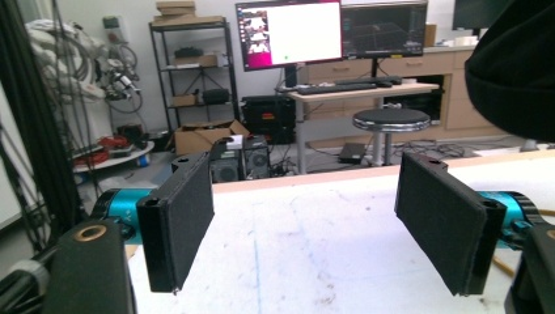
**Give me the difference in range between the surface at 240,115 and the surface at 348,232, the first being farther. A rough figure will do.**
About 9 ft further away.

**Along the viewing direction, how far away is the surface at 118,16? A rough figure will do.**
About 9 ft from the camera.

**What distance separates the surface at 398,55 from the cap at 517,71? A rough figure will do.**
roughly 6 ft

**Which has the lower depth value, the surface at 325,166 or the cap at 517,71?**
The cap at 517,71 is closer to the camera.

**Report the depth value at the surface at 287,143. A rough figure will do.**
Looks like 9 ft.

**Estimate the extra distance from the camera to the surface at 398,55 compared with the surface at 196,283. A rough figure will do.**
The surface at 398,55 is farther by 5 ft.

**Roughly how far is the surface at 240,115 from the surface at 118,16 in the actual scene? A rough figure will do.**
roughly 5 ft

